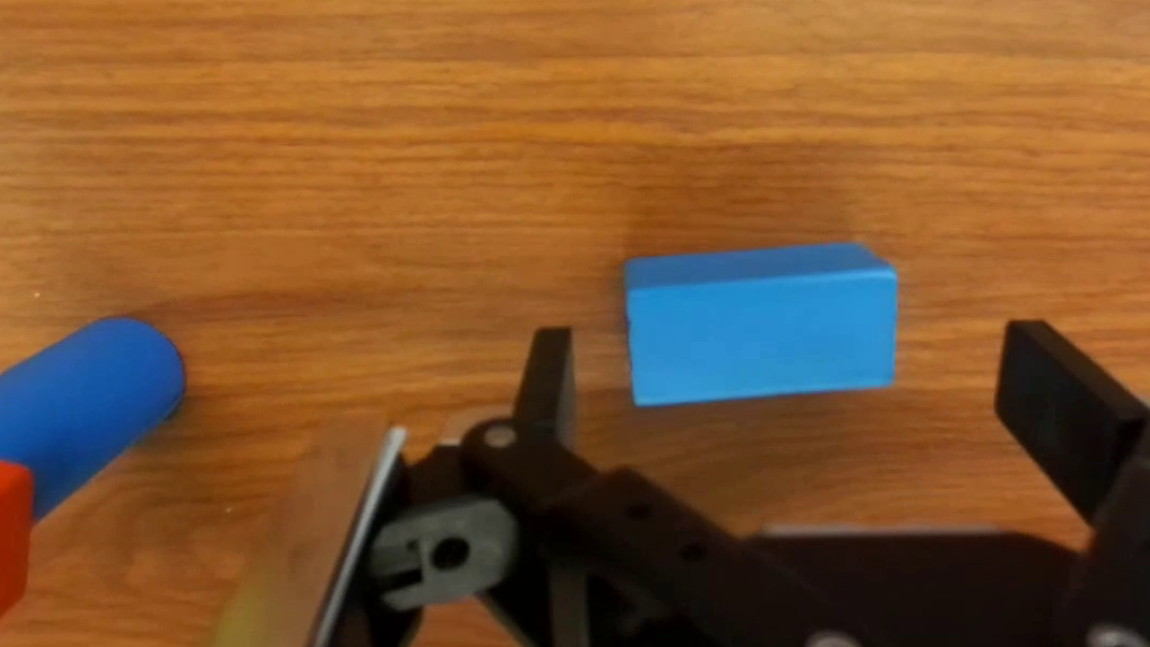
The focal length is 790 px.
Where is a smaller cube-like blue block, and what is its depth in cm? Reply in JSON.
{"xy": [755, 321], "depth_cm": 17.3}
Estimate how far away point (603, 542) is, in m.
0.086
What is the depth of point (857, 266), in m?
0.177
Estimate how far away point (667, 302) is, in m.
0.172
